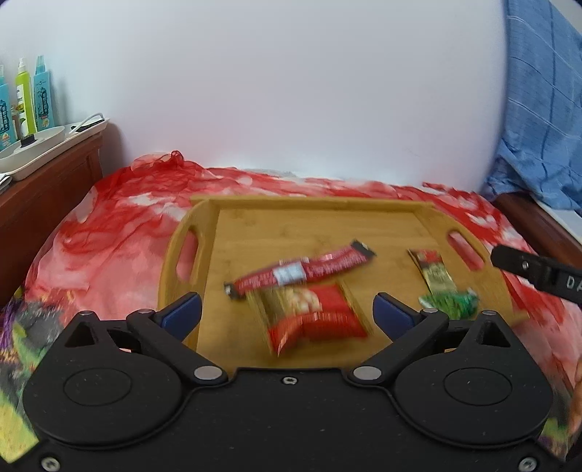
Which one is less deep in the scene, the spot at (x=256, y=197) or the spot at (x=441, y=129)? The spot at (x=256, y=197).
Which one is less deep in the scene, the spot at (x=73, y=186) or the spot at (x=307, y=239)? The spot at (x=307, y=239).
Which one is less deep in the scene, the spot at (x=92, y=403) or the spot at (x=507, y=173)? The spot at (x=92, y=403).
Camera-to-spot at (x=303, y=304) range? 192 mm.
